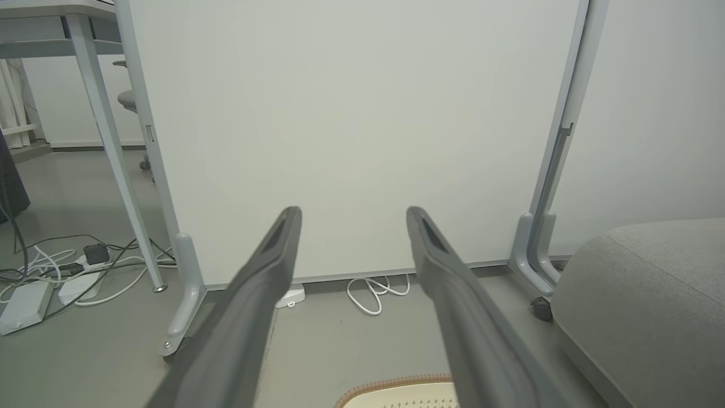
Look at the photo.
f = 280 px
In this picture, how far from the camera is pixel (475,266)?
[A] 154.5 centimeters [B] 87.3 centimeters [C] 49.4 centimeters [D] 27.9 centimeters

[B]

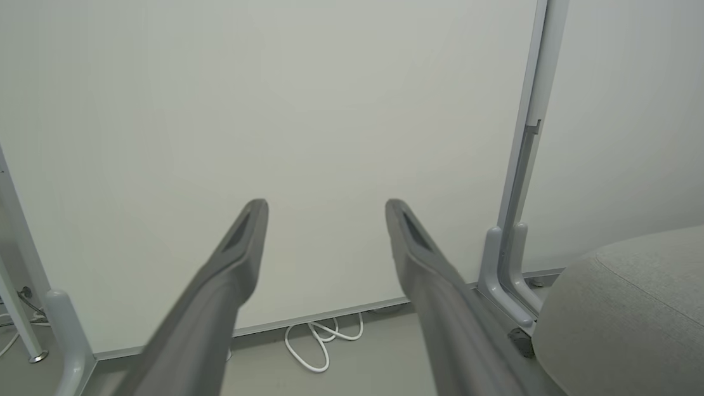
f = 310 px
In this picture, how far from the camera is pixel (345,289)?
[A] 73.2 centimeters [B] 49.2 centimeters

[A]

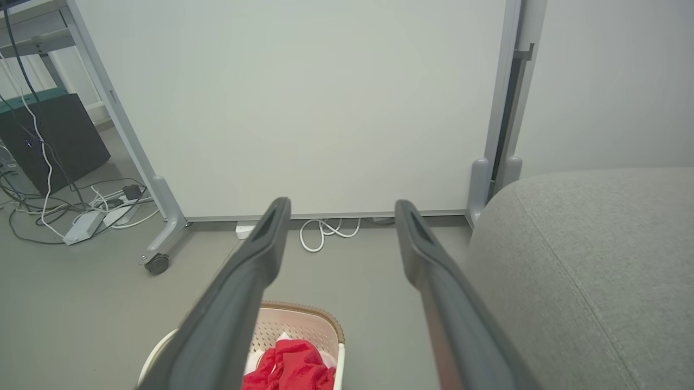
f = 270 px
In this picture, how far from the camera is pixel (407,364)?
[A] 13.5 centimeters [B] 51.1 centimeters [C] 26.3 centimeters [D] 99.3 centimeters

[B]

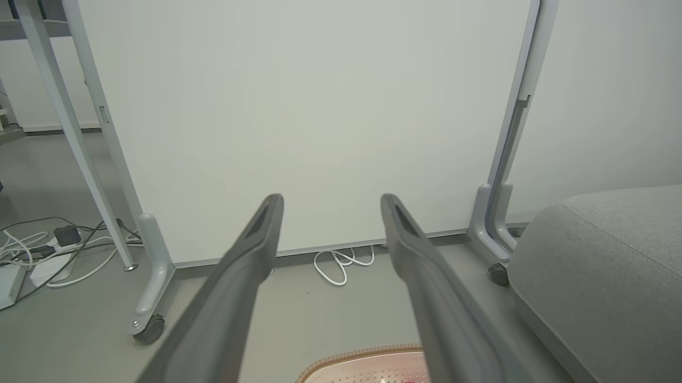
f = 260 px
In this picture, how far from the camera is pixel (194,68)?
[A] 53.4 centimeters [B] 28.2 centimeters [C] 7.9 centimeters [D] 14.9 centimeters

[A]

